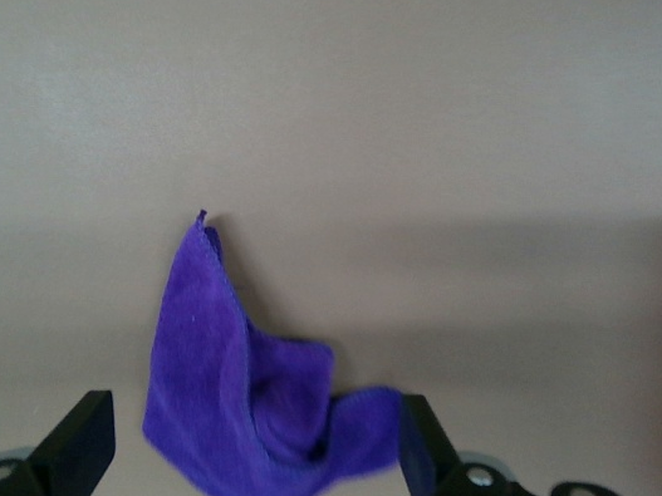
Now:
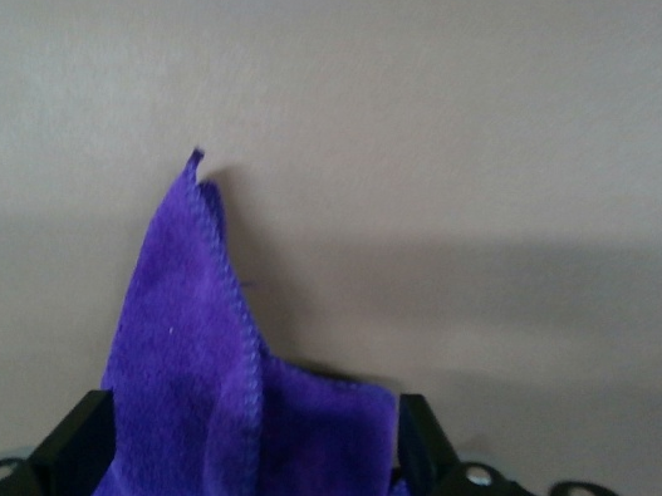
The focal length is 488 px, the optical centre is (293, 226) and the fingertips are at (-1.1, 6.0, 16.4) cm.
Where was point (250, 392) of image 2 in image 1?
[243, 350]
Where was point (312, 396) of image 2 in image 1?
[281, 351]
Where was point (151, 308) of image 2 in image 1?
[180, 305]
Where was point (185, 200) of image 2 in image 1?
[198, 241]
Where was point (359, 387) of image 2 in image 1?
[310, 345]
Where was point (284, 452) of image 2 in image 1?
[265, 380]
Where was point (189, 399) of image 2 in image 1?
[207, 359]
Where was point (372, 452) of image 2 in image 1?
[317, 381]
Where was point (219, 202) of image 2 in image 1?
[217, 239]
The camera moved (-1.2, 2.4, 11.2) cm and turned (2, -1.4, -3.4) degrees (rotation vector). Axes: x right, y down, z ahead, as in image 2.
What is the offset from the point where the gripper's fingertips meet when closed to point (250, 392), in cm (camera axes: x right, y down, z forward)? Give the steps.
In image 1: (243, 350)
Lens distortion: small
Corrected for the turn = (243, 350) rotated by (-2, 1.4, 3.4) degrees = (247, 365)
Parallax in y = 365 − 392 = -27 px
Pixels from centre = 365 − 226 = 139 px
Depth = (focal length × move down − pixels from centre × move ahead) / parallax = (488 × 2.4 − 139 × 11.2) / (-27) = (1171.2 − 1556.8) / (-27) = -385.6 / (-27) = 14.3 cm
Right of the camera = (x − centre x) × depth / focal length = (250 − 293) × 14.3 / 488 = -1.3 cm
Down from the camera = (y − centre y) × depth / focal length = (392 − 226) × 14.3 / 488 = 4.9 cm
Offset = (right, down, depth) − fingertips = (-1.3, 4.9, 14.3) − (-1.1, 6.0, 16.4) = (-0.2, -1.1, -2.1) cm
Would closing now pinch that exact spot? maybe
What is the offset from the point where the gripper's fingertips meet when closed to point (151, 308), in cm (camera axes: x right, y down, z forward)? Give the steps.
In image 1: (180, 305)
Lens distortion: small
Corrected for the turn = (180, 305) rotated by (-2, 1.4, 3.4) degrees = (187, 316)
Parallax in x = 187 − 151 = 36 px
Pixels from centre = 187 − 293 = -106 px
Depth = (focal length × move right − pixels from centre × move ahead) / parallax = (488 × (-1.2) − (-106) × 11.2) / 36 = (-585.6 − (-1187.2)) / 36 = 601.6 / 36 = 16.7 cm
Right of the camera = (x − centre x) × depth / focal length = (151 − 293) × 16.7 / 488 = -4.9 cm
Down from the camera = (y − centre y) × depth / focal length = (308 − 226) × 16.7 / 488 = 2.8 cm
Offset = (right, down, depth) − fingertips = (-4.9, 2.8, 16.7) − (-1.1, 6.0, 16.4) = (-3.8, -3.2, 0.3) cm
Would closing now pinch that exact spot? no
